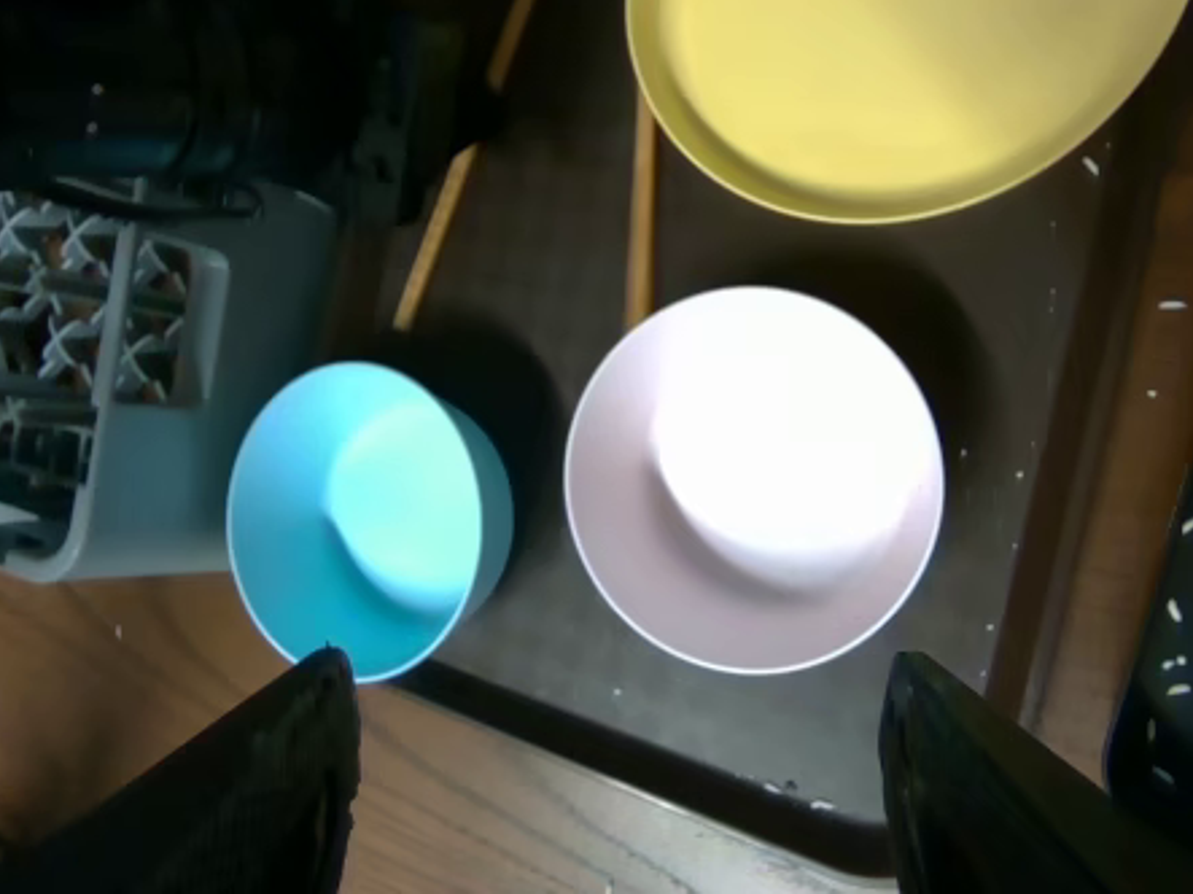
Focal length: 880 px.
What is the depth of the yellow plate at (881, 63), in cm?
28.8
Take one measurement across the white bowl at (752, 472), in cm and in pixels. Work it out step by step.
Real size ≈ 12.0 cm
Edge pixels: (754, 289), (754, 671)
Apparent size = 671 - 289 = 382 px
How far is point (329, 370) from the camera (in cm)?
33.4
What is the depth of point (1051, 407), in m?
0.281
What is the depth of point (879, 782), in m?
0.294
